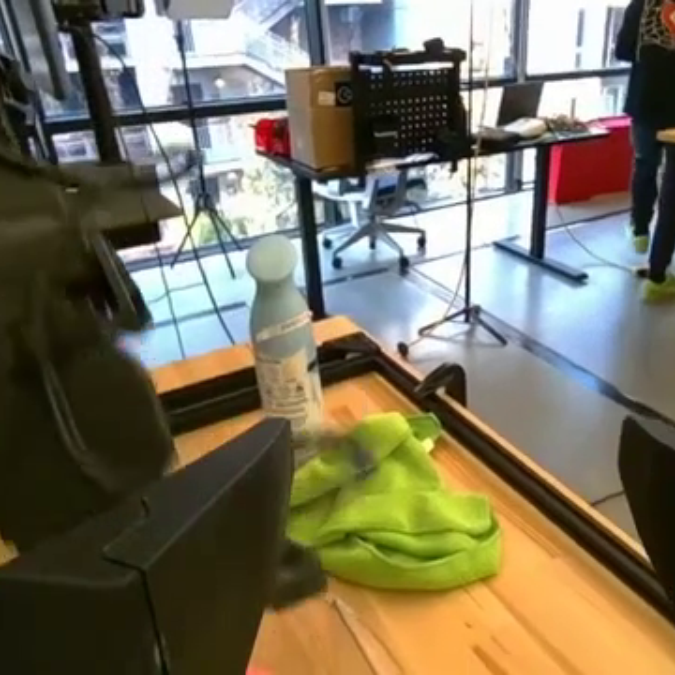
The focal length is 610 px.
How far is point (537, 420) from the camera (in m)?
2.223
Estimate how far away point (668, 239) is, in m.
2.993
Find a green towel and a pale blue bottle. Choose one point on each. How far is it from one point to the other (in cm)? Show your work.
Green towel: at (402, 535), depth ≈ 51.1 cm
Pale blue bottle: at (280, 317), depth ≈ 54.7 cm
Offset across the image ≈ 21.4 cm
Depth offset = 54.7 - 51.1 = 3.6 cm
Total distance = sqrt(offset across the image^2 + depth offset^2) = sqrt(21.4^2 + 3.6^2) = 21.7 cm
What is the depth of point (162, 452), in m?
0.212
